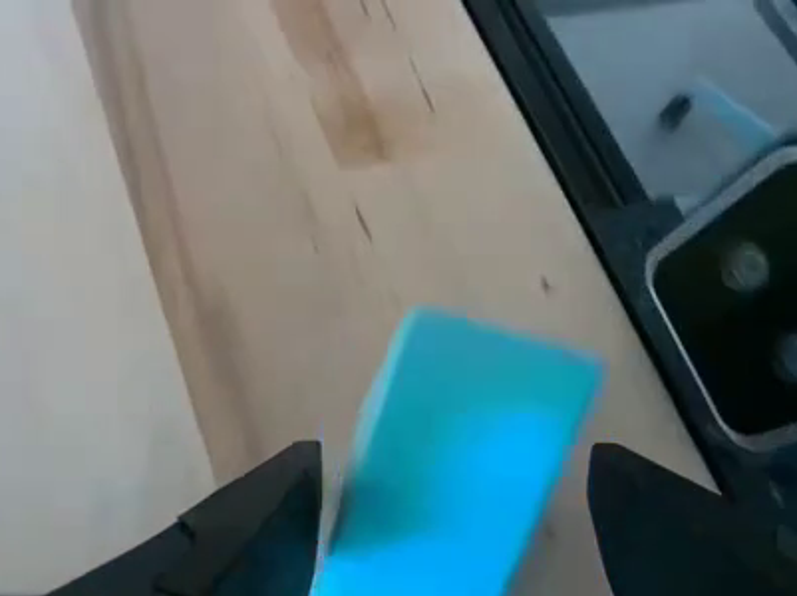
**Question:** Relative to the gripper, how far over to the left or right is the teal block at 454,507 (mm)? Number only. Count left as positive.
**Answer:** 3

